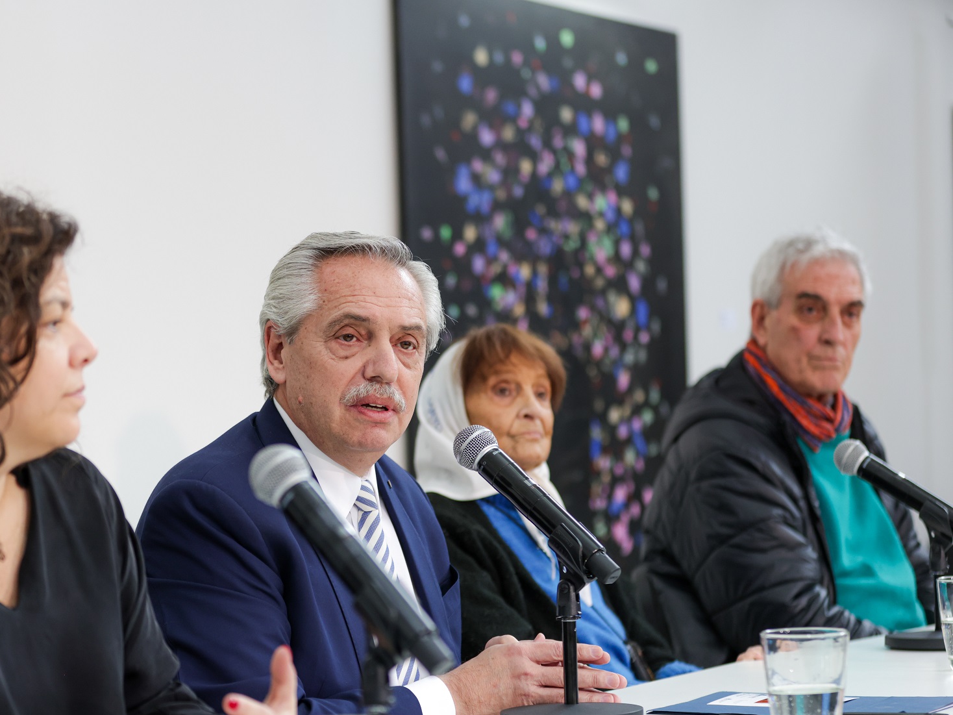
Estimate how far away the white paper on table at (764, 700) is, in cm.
240.3
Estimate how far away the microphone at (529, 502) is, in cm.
228.7
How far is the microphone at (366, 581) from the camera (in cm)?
198.5
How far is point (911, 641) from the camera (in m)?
2.73
